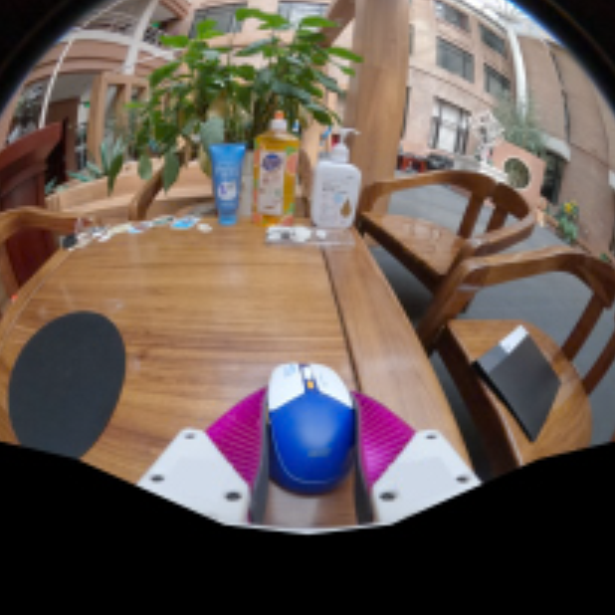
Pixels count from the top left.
Less than 200 centimetres between the lens and the spot at column 404, row 168?
No.
What's the camera depth reading for the spot at column 419, row 174?
About 109.6 centimetres.
The spot at column 186, row 371: less than 40 centimetres from camera?
Yes.
How far does the spot at column 383, row 117 lie from the point of view of this shot?
About 117.5 centimetres.
Estimate, in the real 3D scene, the distance from the spot at column 383, row 117 to the spot at column 111, row 201.
About 188.4 centimetres.
Find the distance between the spot at column 320, row 443 and the camera.
About 12.0 centimetres.
